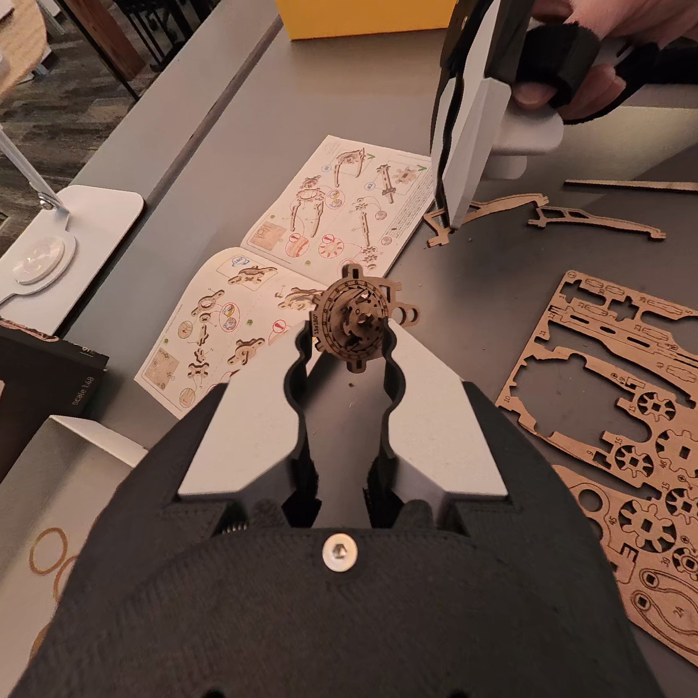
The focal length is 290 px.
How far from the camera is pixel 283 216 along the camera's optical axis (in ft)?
0.905

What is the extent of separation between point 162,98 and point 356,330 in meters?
0.528

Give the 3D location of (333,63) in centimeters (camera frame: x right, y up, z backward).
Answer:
(-1.9, 34.5, -35.4)

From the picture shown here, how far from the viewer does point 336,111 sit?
12.56 inches

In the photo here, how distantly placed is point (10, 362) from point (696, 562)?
0.401 metres

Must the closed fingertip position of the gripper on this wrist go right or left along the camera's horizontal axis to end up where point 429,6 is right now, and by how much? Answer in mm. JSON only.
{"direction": "right", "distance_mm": 87}

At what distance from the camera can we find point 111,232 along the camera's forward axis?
324mm

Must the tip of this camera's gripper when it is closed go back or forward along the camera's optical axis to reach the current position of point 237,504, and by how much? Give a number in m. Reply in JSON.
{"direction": "back", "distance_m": 0.090}

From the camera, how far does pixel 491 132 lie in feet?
0.479

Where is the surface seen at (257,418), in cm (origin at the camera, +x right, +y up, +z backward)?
(-2.6, -1.9, -8.1)

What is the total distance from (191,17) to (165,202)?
10.361 feet

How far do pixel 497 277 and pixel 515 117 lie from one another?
0.091m

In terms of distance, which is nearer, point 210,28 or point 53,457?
point 53,457

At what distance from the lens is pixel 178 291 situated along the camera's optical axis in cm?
27.3

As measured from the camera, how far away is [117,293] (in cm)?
29.0

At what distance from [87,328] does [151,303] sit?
70 mm

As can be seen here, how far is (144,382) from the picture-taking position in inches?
9.50

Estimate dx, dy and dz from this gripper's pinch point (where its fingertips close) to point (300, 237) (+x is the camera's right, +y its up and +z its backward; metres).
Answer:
(-0.042, 0.085, -0.107)

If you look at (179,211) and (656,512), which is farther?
(179,211)

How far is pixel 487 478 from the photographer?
66 millimetres

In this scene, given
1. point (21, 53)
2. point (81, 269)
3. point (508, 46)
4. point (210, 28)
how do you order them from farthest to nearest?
point (210, 28)
point (81, 269)
point (21, 53)
point (508, 46)

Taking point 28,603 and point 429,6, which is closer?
point 28,603

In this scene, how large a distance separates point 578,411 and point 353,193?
241mm

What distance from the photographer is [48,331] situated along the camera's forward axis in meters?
0.287

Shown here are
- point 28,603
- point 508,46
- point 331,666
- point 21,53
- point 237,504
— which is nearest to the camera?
point 331,666

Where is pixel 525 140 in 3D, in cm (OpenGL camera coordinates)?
(9.5, 11.2, -15.7)

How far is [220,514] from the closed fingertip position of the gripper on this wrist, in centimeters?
10.8
